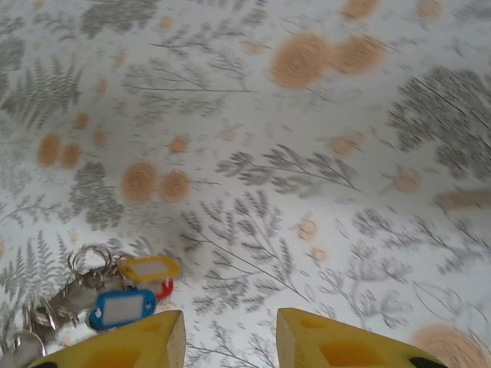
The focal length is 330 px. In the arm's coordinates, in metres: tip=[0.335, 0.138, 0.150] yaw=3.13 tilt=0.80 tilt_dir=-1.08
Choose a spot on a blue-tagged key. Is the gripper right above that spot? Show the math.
Blue-tagged key: pixel (117, 308)
Spot straight below the gripper: (321, 298)
Gap right in the picture ≈ -0.102 m
Gap up in the picture ≈ -0.002 m
Picture right, in the arm's axes = (cos(yaw), sin(yaw)) = (cos(3.13), sin(3.13)) = (-1.000, 0.012)
Picture up, in the arm's axes = (-sin(yaw), cos(yaw)) = (-0.012, -1.000)
Move = gap right × picture right + gap up × picture up = -0.102 × (-1.000, 0.012) + (-0.002) × (-0.012, -1.000) = (0.102, 0.001) m
Target = tip + move = (0.335, 0.138) + (0.102, 0.001) = (0.437, 0.139) m
Distance to move = √(0.102² + 0.001²) = 0.102 m
Lined up (within 0.02 m)? 0.102 ≥ 0.02, so no
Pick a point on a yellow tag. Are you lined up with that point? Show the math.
Yellow tag: pixel (152, 268)
Spot straight below the gripper: (321, 298)
Gap right in the picture ≈ -0.102 m
Gap up in the picture ≈ 0.021 m
Picture right, in the arm's axes = (cos(yaw), sin(yaw)) = (cos(3.13), sin(3.13)) = (-1.000, 0.012)
Picture up, in the arm's axes = (-sin(yaw), cos(yaw)) = (-0.012, -1.000)
Move = gap right × picture right + gap up × picture up = -0.102 × (-1.000, 0.012) + 0.021 × (-0.012, -1.000) = (0.102, -0.022) m
Target = tip + move = (0.335, 0.138) + (0.102, -0.022) = (0.437, 0.116) m
Distance to move = √(0.102² + (-0.022)²) = 0.104 m
Lined up (within 0.02 m)? 0.104 ≥ 0.02, so no
